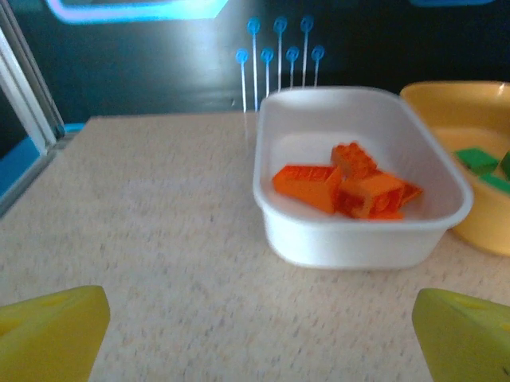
Which way does the orange-yellow tray at [470, 107] travel if it's shoved outward, away from the photo's middle, right or left?
Answer: Right
Does the right half of the photo contain more or less of the orange-yellow tray at [470, 107] than the left half?
Answer: More
